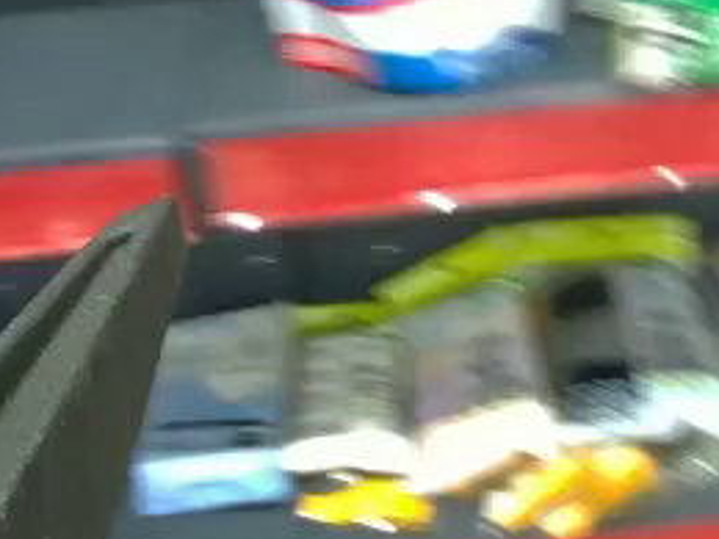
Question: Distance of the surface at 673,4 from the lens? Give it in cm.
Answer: 39.4cm.

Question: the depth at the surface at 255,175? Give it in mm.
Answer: 430mm.

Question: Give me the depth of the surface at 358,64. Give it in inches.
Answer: 17.0in.

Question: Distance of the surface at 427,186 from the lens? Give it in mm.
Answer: 431mm.

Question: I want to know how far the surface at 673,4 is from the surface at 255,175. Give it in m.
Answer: 0.206m.

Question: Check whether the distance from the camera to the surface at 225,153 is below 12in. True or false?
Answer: False.

